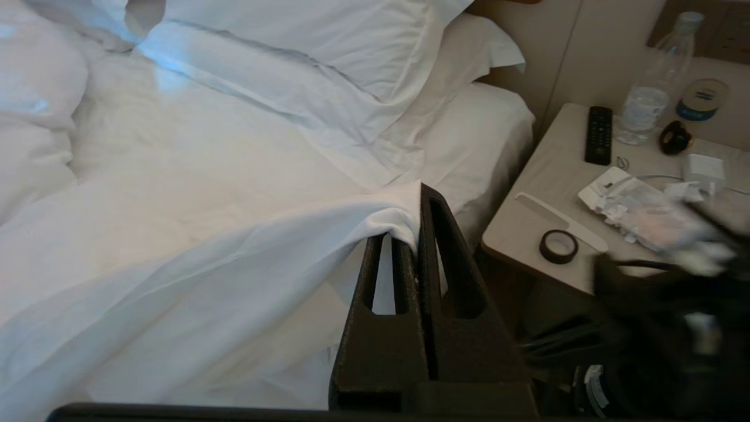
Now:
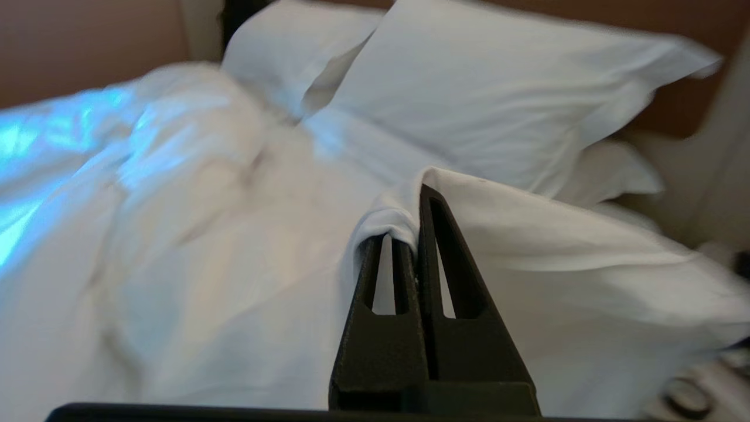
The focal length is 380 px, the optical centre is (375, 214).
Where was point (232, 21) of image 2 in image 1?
out of view
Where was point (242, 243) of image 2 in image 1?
[72, 213]
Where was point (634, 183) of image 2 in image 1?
[500, 56]
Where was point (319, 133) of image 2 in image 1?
[160, 58]
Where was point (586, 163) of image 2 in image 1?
[452, 42]
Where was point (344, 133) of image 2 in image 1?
[189, 54]
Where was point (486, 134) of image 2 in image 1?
[341, 26]
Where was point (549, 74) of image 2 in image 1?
out of view
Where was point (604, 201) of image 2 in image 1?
[476, 81]
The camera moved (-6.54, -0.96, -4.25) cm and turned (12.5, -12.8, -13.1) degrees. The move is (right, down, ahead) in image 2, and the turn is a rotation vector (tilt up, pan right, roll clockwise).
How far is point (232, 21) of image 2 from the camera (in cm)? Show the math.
In image 1: out of view, so can't triangulate
Depth ≈ 185.8 cm
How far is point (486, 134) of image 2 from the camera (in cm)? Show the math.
In image 1: (341, 26)
Lens distortion: small
With the camera's turn undone = (341, 26) rotated by (-12.5, 12.8, 13.1) degrees = (457, 125)
Disparity in x = 457 − 486 = -29 px
Pixels from centre = 457 − 375 = 82 px
Depth = (focal length × move right − pixels from centre × move ahead) ÷ disparity = (380 × (-6.54) − 82 × (-4.25)) ÷ (-29) = (-2485.2 − (-348.5)) ÷ (-29) = -2136.7 ÷ (-29) = 73.7 cm
